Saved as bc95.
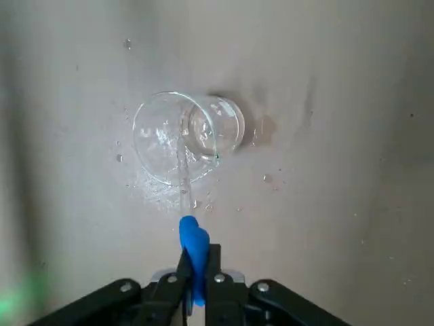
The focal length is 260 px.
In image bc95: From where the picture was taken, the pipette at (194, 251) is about 13.2 cm away.
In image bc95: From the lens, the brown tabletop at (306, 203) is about 34.4 cm away.
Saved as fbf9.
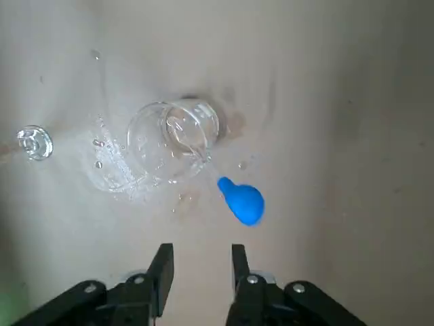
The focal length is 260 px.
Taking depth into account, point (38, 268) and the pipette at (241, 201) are 53.6 cm apart.
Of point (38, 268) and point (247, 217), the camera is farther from point (38, 268).
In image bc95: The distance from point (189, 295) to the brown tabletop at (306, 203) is 26.2 cm.
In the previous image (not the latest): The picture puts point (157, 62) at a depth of 37.0 cm.
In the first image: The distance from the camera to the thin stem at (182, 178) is 39.8 cm.
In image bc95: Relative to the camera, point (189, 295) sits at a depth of 11.6 cm.
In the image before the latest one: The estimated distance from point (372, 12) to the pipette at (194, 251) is 30.3 cm.
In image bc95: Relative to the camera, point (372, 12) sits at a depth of 27.4 cm.
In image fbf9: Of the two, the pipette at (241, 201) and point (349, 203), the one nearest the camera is the pipette at (241, 201).
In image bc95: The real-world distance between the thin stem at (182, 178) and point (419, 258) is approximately 32.0 cm.
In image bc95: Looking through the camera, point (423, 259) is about 31.2 cm away.
